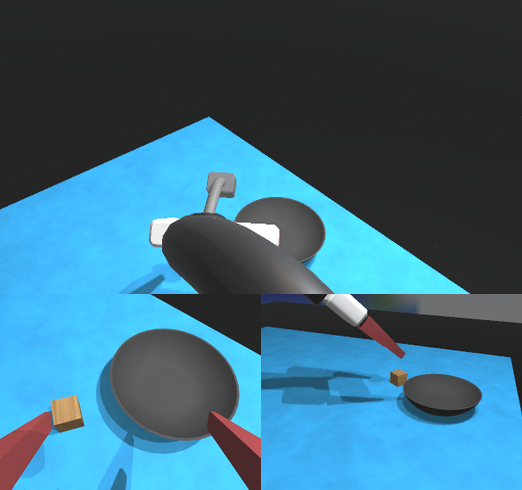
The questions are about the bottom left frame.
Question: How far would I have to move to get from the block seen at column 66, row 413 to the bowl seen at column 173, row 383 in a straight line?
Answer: ~15.8 cm

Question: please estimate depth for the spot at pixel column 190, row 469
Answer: ~22.9 cm

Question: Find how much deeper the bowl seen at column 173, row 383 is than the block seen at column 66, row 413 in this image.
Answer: ~6.7 cm

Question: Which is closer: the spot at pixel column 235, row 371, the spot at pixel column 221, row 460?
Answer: the spot at pixel column 221, row 460

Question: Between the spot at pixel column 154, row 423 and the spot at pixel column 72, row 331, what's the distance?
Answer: ~20.9 cm

